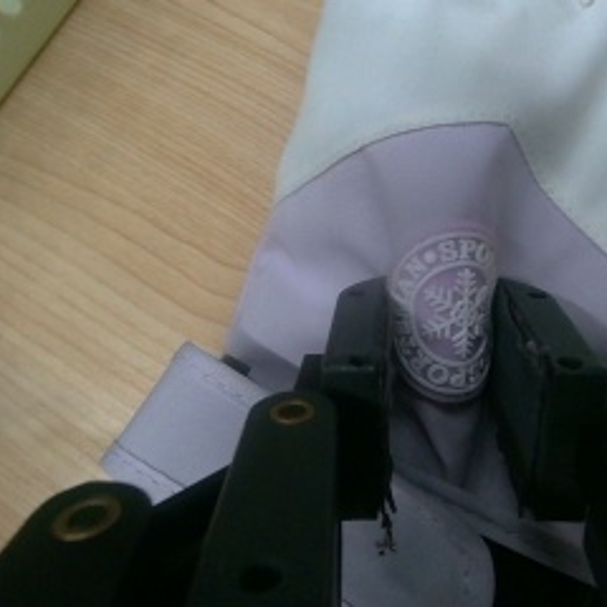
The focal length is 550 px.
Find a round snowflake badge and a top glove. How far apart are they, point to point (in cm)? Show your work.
Round snowflake badge: at (446, 319), depth ≈ 9.7 cm
Top glove: at (560, 153), depth ≈ 12.1 cm
Offset in the image plane ≈ 4.6 cm
Depth offset = 12.1 − 9.7 = 2.4 cm
Total distance = √(offset in the image plane² + depth offset²) = √(4.6² + 2.4²) = 5.2 cm
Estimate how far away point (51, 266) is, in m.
0.19
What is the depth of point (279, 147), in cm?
19.2
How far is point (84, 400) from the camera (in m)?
0.17
